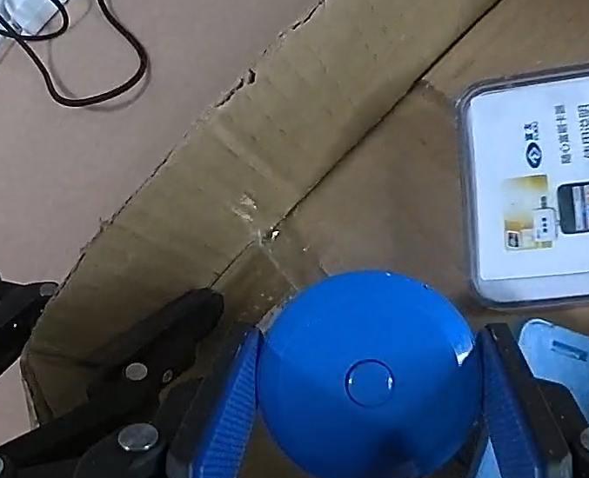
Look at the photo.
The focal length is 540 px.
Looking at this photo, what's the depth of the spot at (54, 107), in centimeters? The camera is 30.8 cm from the spot at (54, 107).
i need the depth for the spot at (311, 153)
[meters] About 0.189 m.
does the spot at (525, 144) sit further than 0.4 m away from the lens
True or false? False.
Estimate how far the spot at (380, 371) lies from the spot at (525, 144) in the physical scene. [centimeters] 7.9 cm or so.
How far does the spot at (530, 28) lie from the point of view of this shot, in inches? I'd say 6.9 in.
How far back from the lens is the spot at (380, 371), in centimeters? It's about 11.0 cm away.
